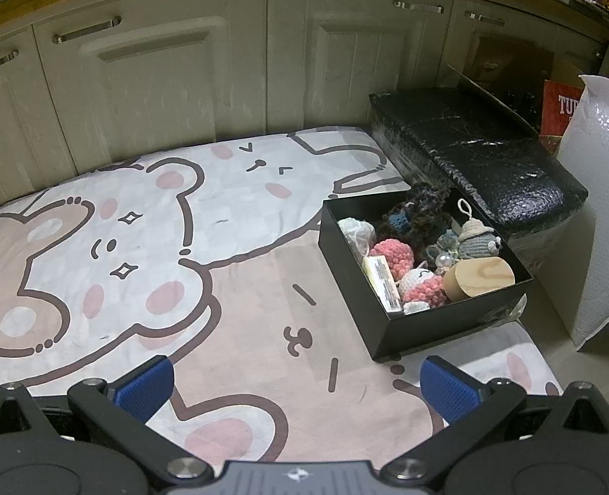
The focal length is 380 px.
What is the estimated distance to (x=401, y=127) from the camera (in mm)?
571

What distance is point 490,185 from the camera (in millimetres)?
471

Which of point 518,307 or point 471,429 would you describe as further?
point 518,307

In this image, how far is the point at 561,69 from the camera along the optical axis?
26.54 inches

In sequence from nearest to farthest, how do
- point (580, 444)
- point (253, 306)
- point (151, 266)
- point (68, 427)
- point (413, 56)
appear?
point (580, 444) → point (68, 427) → point (253, 306) → point (151, 266) → point (413, 56)

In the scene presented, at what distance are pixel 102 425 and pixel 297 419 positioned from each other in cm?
27.2

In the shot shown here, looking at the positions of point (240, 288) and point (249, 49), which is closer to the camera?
point (240, 288)

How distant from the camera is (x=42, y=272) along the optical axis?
418 millimetres

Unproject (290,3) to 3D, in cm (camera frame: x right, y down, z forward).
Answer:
(-1.8, -37.7, 48.6)

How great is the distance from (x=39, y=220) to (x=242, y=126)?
382mm

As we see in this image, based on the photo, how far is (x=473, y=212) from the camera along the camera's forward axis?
0.451m

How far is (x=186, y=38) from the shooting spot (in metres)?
0.476

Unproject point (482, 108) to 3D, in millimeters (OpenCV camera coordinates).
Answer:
(333, -264, 609)

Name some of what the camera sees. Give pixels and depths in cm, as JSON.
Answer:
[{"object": "cartoon-bear printed mat", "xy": [158, 257], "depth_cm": 44.3}]

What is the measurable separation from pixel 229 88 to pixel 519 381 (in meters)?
0.585

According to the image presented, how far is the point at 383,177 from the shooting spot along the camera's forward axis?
23.16 inches

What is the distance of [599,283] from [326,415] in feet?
1.811

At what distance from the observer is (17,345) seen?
33.9cm
